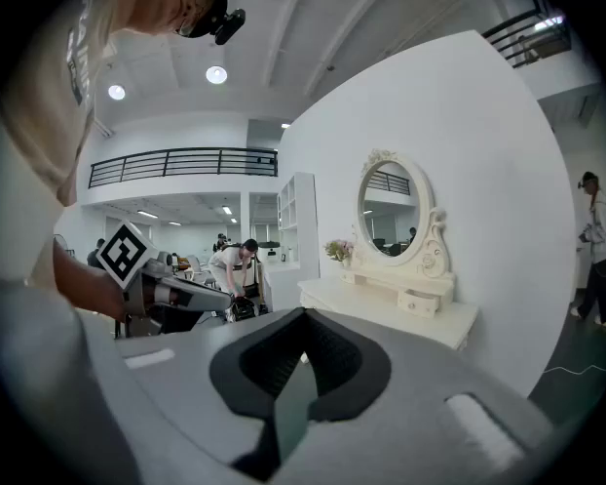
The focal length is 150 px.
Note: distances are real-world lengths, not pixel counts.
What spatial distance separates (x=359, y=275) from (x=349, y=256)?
23.5cm

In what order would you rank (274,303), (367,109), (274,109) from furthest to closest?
(274,109)
(274,303)
(367,109)

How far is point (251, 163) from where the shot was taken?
335.5 centimetres

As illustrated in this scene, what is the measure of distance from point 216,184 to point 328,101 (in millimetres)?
2923

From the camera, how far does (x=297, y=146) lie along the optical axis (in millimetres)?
2148

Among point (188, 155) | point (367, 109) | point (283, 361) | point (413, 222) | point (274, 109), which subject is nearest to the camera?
point (283, 361)

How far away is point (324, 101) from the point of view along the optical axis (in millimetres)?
1278

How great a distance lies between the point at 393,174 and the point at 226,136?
442.1 centimetres

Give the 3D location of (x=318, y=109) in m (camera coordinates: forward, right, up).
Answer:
(1.444, 0.182, 1.646)

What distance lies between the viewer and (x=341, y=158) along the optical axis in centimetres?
117.1

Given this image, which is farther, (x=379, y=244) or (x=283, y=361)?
(x=379, y=244)

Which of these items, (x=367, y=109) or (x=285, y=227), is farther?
(x=285, y=227)

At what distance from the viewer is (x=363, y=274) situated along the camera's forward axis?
84.7cm

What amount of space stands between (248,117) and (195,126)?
156.0 centimetres

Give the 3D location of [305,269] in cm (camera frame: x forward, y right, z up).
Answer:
(163.6, 2.7, -30.6)

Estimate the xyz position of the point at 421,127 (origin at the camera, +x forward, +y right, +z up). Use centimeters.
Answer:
(49.8, 59.7, 57.7)

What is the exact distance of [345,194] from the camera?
1180mm

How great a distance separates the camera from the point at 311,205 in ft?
5.52

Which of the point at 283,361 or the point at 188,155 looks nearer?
the point at 283,361

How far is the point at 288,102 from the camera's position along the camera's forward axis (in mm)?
3144

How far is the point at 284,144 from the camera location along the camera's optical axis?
280.5 centimetres

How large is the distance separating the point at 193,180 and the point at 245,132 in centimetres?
199.1

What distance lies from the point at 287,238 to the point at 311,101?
412.1 centimetres
